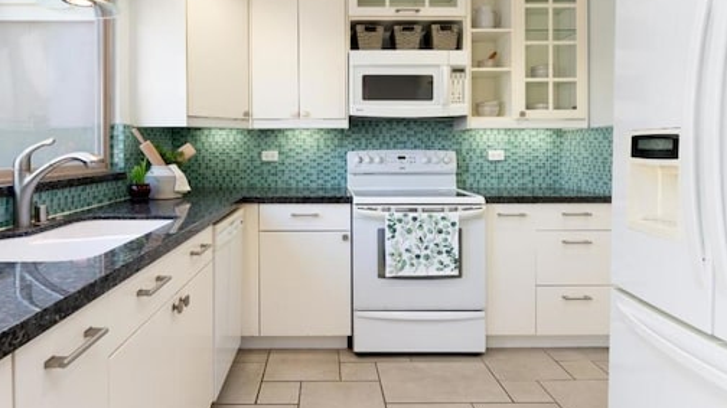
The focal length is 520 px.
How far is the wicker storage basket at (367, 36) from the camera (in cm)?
323.6
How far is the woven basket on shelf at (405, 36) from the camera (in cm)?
322.3
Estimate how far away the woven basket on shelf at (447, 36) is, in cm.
324.2
